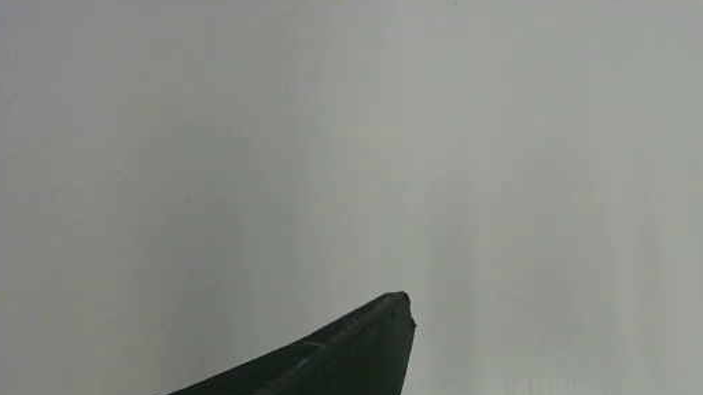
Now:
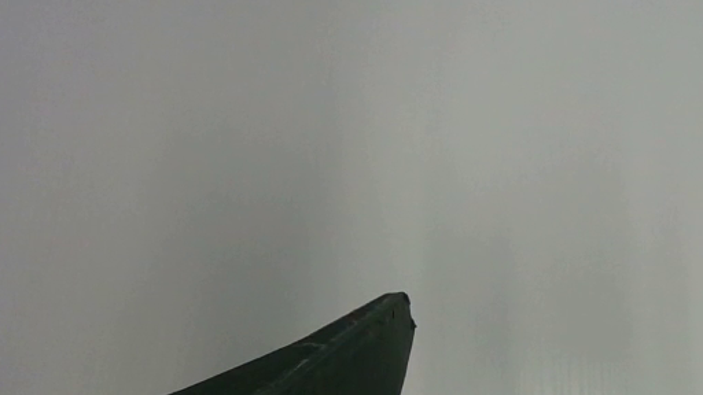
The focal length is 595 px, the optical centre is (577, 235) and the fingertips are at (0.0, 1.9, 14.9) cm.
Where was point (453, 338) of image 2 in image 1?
[436, 335]
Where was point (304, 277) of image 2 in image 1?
[278, 280]
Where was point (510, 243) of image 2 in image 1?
[480, 244]
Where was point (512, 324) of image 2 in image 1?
[486, 322]
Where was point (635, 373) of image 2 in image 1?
[606, 368]
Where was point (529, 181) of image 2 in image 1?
[495, 185]
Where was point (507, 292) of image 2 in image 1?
[479, 291]
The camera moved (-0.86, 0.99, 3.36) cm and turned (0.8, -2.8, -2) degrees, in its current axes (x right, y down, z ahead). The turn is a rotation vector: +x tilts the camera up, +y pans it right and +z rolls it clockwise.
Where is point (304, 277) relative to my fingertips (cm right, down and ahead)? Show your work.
Same point in image 1: (278, 280)
Lens distortion: small
Without the rotation = (278, 280) rotated by (-0.8, 2.8, 2) degrees = (312, 277)
Disparity in x = 312 − 304 = 8 px, too small to triangulate
Depth by eye ≈ 29.9 cm
Right of the camera = (x − centre x) × depth ÷ focal length = (304 − 577) × 29.9 ÷ 595 = -13.7 cm
Down from the camera = (y − centre y) × depth ÷ focal length = (277 − 235) × 29.9 ÷ 595 = 2.1 cm
Offset = (right, down, depth) − fingertips = (-13.7, 2.1, 29.9) − (0.0, 1.9, 14.9) = (-13.7, 0.2, 15.0) cm
Is that point where the fingertips would close? no
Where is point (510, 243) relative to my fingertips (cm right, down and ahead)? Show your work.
Same point in image 1: (480, 244)
Lens distortion: small
Without the rotation = (480, 244) rotated by (-0.8, 2.8, 2) degrees = (509, 249)
Disparity in y = 249 − 243 = 6 px, too small to triangulate
Depth by eye ≈ 35.0 cm
Right of the camera = (x − centre x) × depth ÷ focal length = (510 − 577) × 35.0 ÷ 595 = -3.9 cm
Down from the camera = (y − centre y) × depth ÷ focal length = (243 − 235) × 35.0 ÷ 595 = 0.5 cm
Offset = (right, down, depth) − fingertips = (-3.9, 0.5, 35.0) − (0.0, 1.9, 14.9) = (-3.9, -1.4, 20.1) cm
Is that point where the fingertips would close? no
